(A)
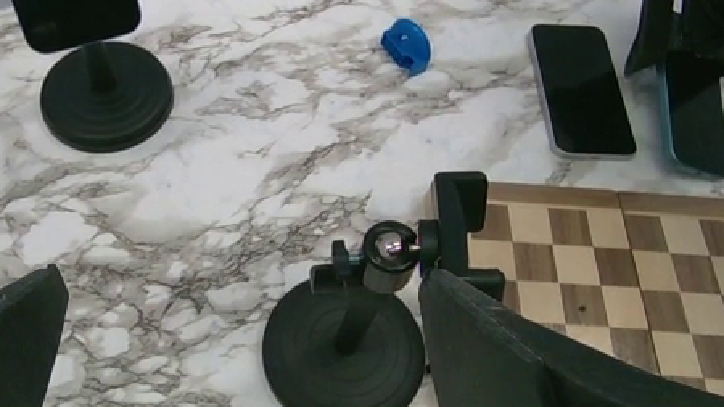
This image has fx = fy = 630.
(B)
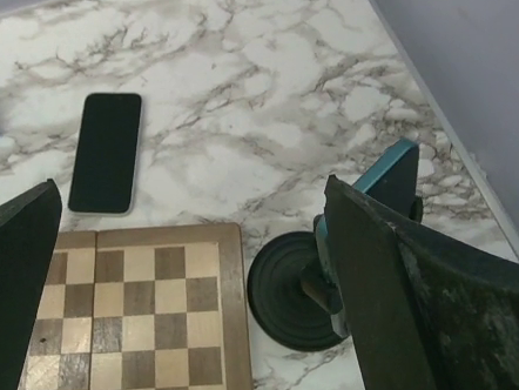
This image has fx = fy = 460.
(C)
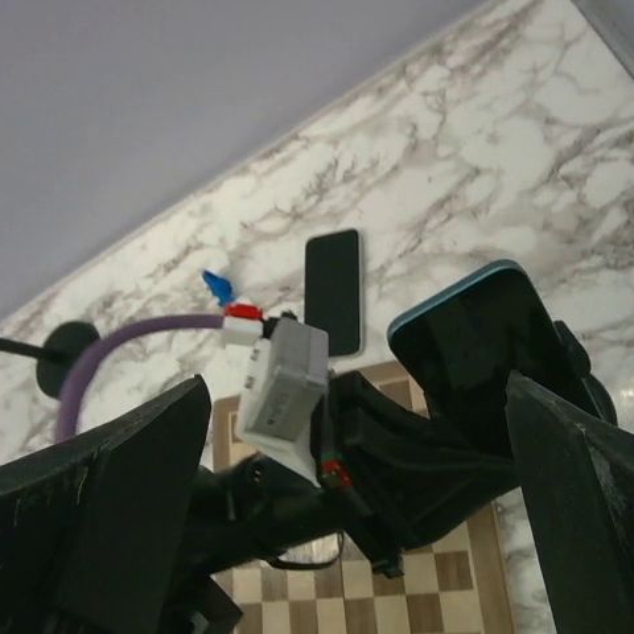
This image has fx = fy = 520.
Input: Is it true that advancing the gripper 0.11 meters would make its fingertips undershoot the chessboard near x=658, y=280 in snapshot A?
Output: yes
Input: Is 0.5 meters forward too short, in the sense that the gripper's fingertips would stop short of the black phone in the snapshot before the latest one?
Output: no
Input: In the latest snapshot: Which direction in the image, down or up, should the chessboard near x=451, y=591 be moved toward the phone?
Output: up
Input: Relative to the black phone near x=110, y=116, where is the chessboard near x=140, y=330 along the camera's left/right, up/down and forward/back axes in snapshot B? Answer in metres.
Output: 0.051 to the right; 0.201 down; 0.113 back
